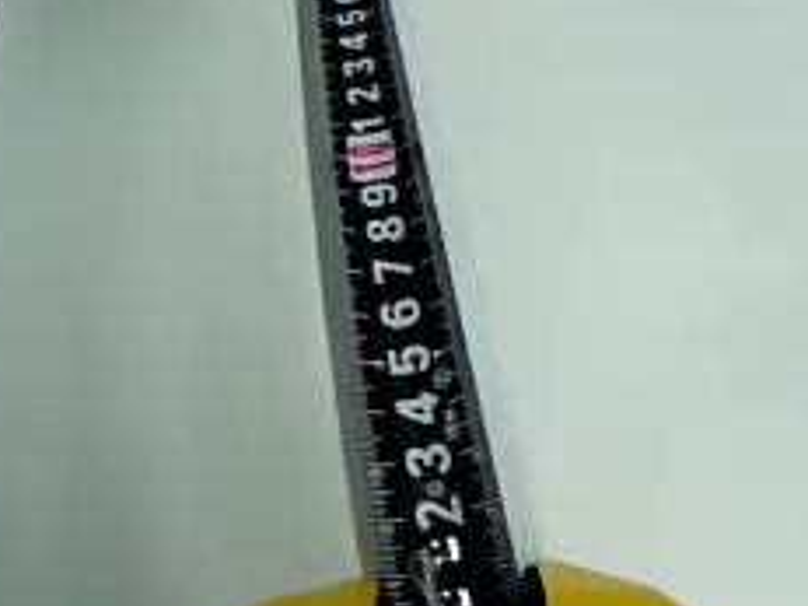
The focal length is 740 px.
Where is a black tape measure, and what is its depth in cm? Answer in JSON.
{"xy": [417, 439], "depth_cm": 13.2}
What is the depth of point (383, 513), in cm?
12.5
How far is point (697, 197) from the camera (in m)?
0.170
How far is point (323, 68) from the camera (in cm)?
18.8
